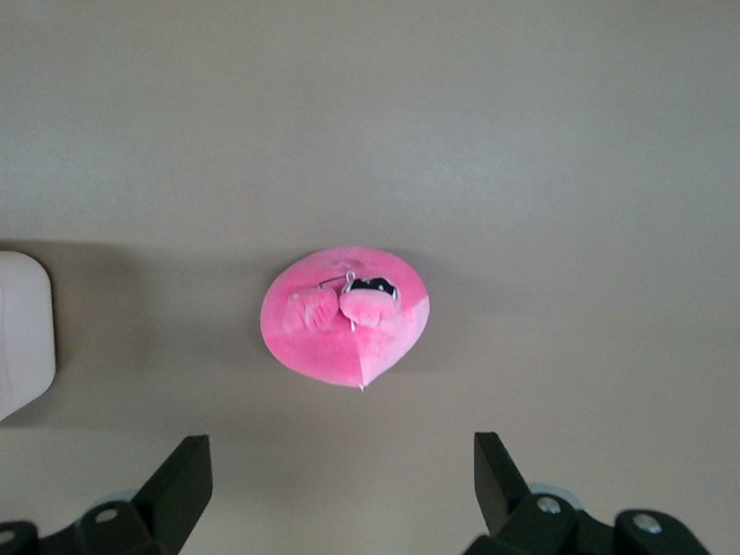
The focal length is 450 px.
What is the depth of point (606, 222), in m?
0.555
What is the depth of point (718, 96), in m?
0.529
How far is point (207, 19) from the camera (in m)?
0.528
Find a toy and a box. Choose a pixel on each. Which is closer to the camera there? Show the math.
Toy: pixel (348, 318), depth ≈ 42.4 cm
Box: pixel (22, 330), depth ≈ 51.2 cm
Comparison: 42.4 < 51.2
Closer to the camera: toy
